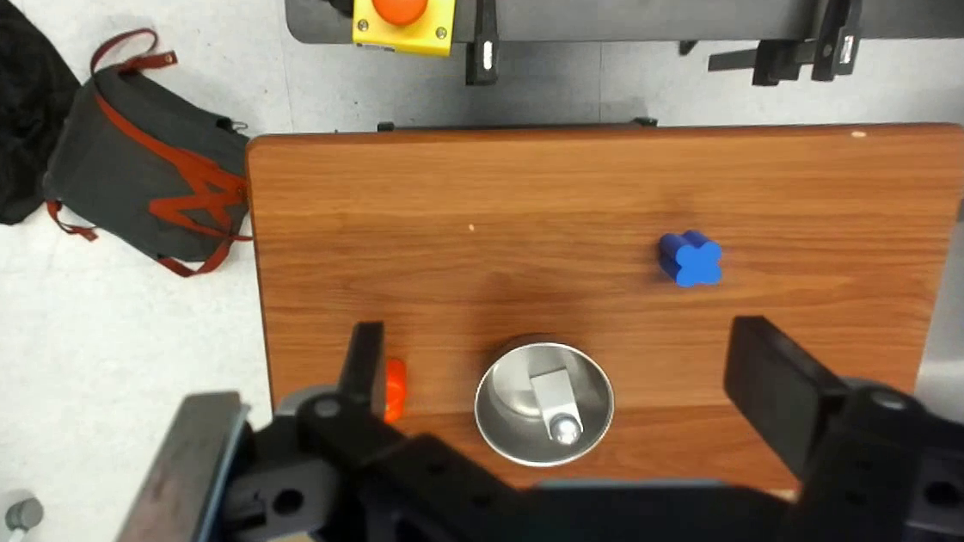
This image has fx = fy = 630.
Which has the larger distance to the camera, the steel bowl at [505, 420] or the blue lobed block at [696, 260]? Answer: The steel bowl
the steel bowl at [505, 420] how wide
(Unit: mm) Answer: 121 mm
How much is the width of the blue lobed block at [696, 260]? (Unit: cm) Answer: 5.1 cm
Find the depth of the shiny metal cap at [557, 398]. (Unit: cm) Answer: 55.3 cm
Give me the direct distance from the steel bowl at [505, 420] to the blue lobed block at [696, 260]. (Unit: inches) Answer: 8.9 in
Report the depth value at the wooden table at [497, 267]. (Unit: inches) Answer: 22.0 in
